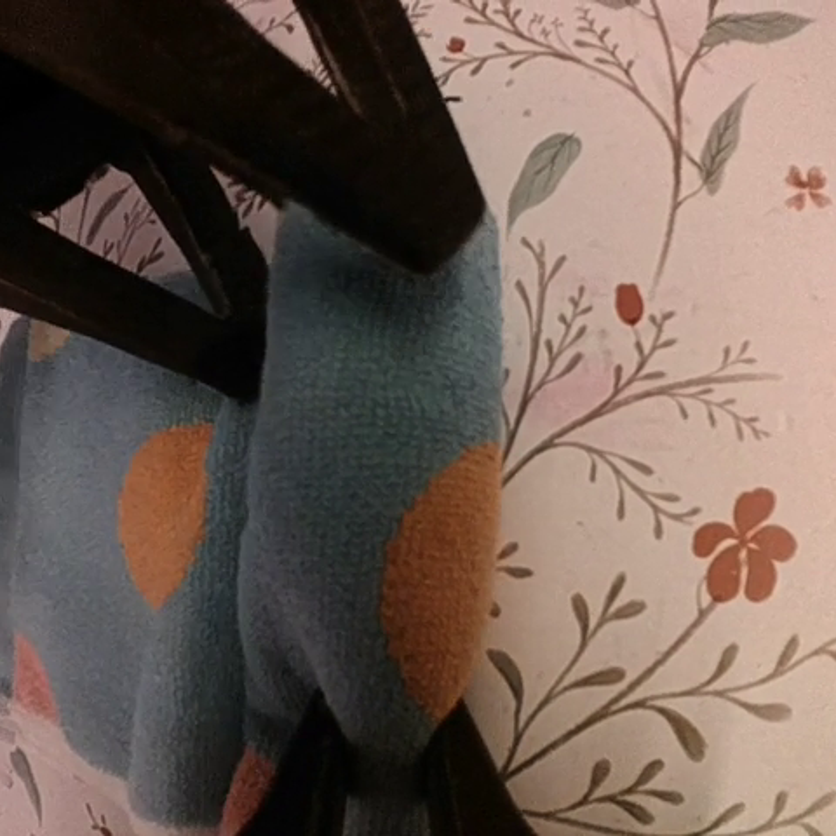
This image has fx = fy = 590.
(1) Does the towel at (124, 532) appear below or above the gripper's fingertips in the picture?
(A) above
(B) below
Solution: (A) above
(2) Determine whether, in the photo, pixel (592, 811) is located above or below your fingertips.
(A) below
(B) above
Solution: (A) below
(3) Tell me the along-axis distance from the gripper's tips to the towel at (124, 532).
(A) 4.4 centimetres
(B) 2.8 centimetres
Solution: (A) 4.4 centimetres
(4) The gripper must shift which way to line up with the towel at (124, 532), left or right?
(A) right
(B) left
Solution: (B) left
